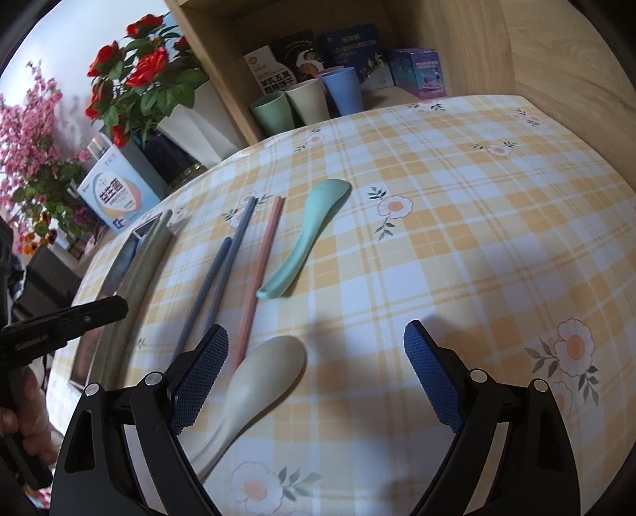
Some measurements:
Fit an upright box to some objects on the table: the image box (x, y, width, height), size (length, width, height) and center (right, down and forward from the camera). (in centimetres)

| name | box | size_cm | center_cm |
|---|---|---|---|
| beige spoon | [190, 336, 116, 144] | [13.3, 2.9, 1.5] | [-5.1, 9.9, 12.0] |

